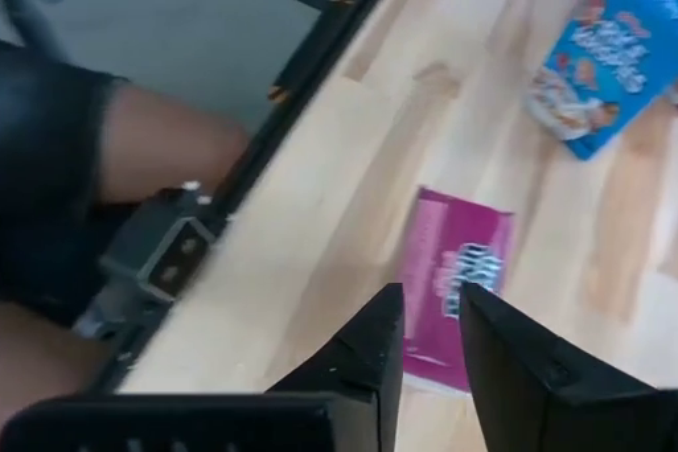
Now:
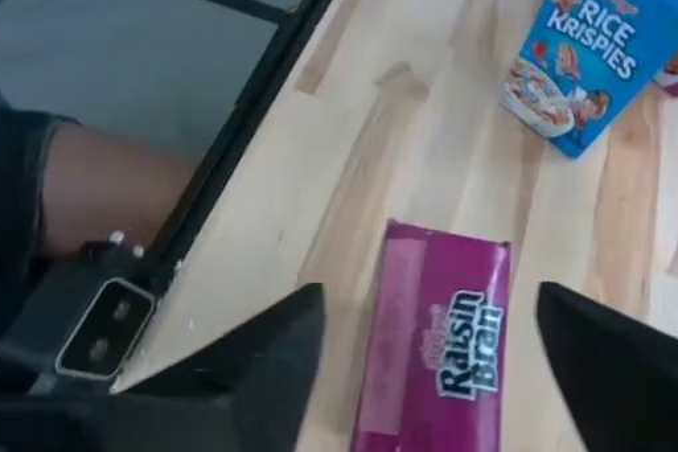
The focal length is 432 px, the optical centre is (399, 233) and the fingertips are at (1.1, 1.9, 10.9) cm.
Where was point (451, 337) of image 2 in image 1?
[458, 275]
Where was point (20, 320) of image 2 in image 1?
[116, 241]
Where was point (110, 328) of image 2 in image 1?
[178, 259]
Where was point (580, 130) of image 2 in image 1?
[592, 135]
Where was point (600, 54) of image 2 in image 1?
[615, 70]
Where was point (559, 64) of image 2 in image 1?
[578, 75]
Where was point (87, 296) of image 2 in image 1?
[168, 229]
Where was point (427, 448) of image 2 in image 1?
[431, 351]
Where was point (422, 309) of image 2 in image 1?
[438, 253]
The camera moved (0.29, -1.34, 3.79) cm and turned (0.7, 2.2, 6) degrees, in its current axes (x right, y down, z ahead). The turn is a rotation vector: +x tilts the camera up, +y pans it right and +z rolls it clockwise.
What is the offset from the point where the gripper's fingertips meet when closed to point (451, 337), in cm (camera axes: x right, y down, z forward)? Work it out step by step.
Match in image 1: (458, 275)
Lens distortion: small
Without the rotation = (458, 275) rotated by (-0.7, -2.2, -6) degrees = (446, 275)
Disparity in y = 275 − 337 = -62 px
Pixels from centre = 275 − 233 = 42 px
Depth = (focal length × move down − pixels from centre × move ahead) / disparity = (432 × (-1.34) − 42 × 3.79) / (-62) = (-578.88 − 159.18) / (-62) = -738.06 / (-62) = 11.9 cm
Right of the camera = (x − centre x) × depth / focal length = (451 − 399) × 11.9 / 432 = 1.4 cm
Down from the camera = (y − centre y) × depth / focal length = (337 − 233) × 11.9 / 432 = 2.9 cm
Offset = (right, down, depth) − fingertips = (1.4, 2.9, 11.9) − (1.1, 1.9, 10.9) = (0.3, 1.0, 1.0) cm
If I closed now, would that point be between the fingertips? maybe
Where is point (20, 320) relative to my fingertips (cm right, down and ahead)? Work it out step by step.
Match in image 1: (116, 241)
Lens distortion: small
Without the rotation = (116, 241) rotated by (-0.7, -2.2, -6) degrees = (94, 278)
Disparity in x = 94 − 20 = 74 px
Pixels from centre = 94 − 399 = -305 px
Depth = (focal length × move right − pixels from centre × move ahead) / disparity = (432 × 0.29 − (-305) × 3.79) / 74 = (125.28 − (-1155.95)) / 74 = 1281.23 / 74 = 17.3 cm
Right of the camera ≈ -15.4 cm
Down from the camera ≈ 3.6 cm
Offset = (right, down, depth) − fingertips = (-15.4, 3.6, 17.3) − (1.1, 1.9, 10.9) = (-16.5, 1.7, 6.4) cm
If I closed now, would that point be between the fingertips? no
